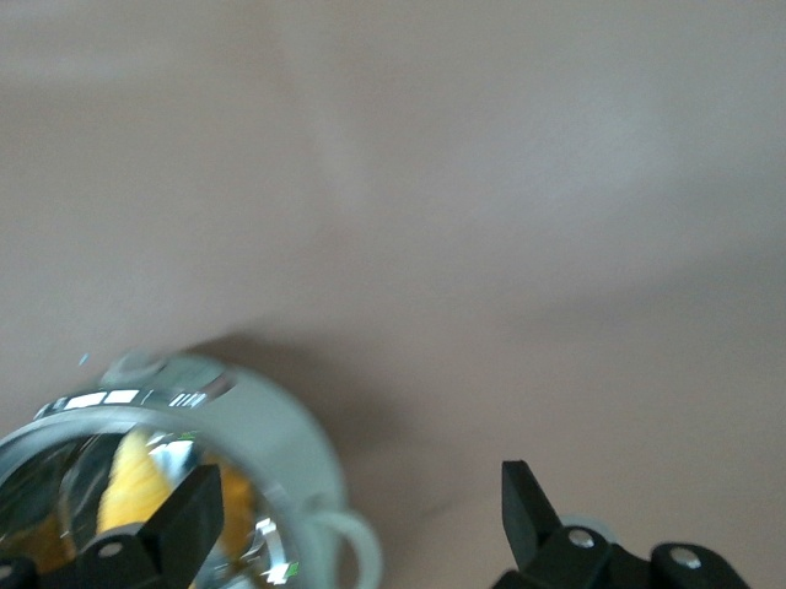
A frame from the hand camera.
- You're trying to reach the pot at (258, 423). Move left or right?
- Left.
- Q: in the gripper's frame, how should the end effector translate to align with the corn at (123, 491) (millimetres)?
- Left: 159 mm / down: 78 mm.
- Along the tool's pointing axis, how far past the tip is the corn at (123, 491) (millimetres)?
- 125 mm.
- Along the approach vector, what's the offset from the TCP to the pot at (258, 423) (millimetres)?
- 148 mm.
